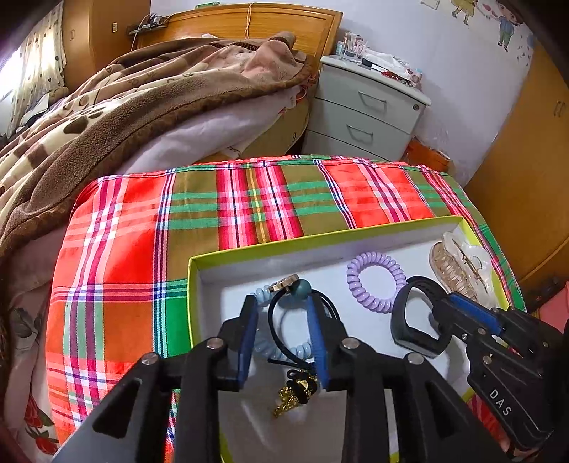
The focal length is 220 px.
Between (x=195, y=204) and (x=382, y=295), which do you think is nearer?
(x=382, y=295)

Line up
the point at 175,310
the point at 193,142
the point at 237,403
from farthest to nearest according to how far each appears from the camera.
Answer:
the point at 193,142 > the point at 175,310 > the point at 237,403

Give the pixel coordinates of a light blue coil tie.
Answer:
(302,351)

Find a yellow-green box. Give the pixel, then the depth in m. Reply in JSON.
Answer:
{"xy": [320, 237], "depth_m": 0.143}

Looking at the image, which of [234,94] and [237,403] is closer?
[237,403]

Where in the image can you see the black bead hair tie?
(302, 287)

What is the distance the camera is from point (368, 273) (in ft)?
0.541

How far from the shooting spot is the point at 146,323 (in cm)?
11.9

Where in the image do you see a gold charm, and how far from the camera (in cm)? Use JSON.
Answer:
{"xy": [295, 395], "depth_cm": 9.9}

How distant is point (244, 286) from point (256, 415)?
0.284 ft

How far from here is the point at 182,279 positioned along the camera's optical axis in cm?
14.2

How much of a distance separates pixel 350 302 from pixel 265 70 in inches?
26.31

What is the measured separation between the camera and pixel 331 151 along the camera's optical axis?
0.802 m

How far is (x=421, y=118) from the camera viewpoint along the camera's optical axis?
79.3cm

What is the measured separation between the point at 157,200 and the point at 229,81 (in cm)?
38.7

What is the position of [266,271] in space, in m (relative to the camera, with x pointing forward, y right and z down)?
(0.148, -0.010, 0.019)

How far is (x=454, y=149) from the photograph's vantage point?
87.2 cm

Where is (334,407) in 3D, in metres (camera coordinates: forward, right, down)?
(0.106, 0.033, 0.102)

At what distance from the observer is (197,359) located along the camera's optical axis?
6.6 cm

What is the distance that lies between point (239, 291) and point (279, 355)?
5.0 cm

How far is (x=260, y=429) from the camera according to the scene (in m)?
0.094
